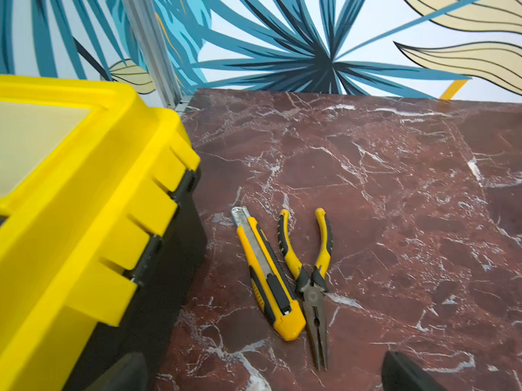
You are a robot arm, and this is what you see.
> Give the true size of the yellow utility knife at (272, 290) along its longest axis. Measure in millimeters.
158 mm
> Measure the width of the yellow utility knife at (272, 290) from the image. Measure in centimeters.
3.2 cm
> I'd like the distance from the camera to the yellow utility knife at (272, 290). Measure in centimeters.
24.7 cm
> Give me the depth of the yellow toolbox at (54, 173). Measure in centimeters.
12.2 cm
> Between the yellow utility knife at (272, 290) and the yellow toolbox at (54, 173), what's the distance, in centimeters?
18.8 cm
